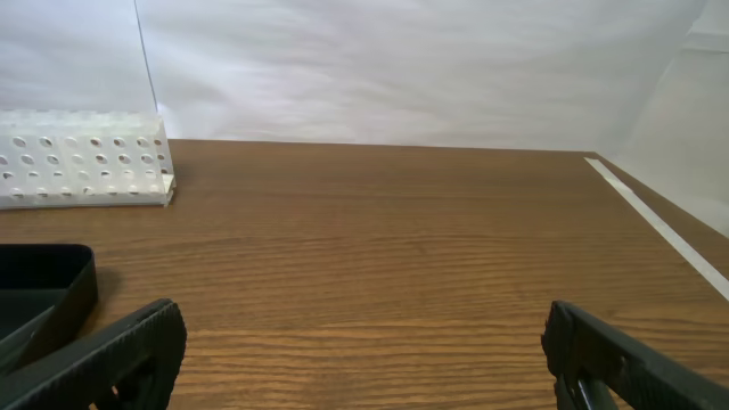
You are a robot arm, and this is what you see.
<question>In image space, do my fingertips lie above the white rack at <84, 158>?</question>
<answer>No.</answer>
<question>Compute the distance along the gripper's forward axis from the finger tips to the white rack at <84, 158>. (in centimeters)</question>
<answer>27.6 cm.</answer>
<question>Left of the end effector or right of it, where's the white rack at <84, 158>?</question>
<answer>Left.</answer>
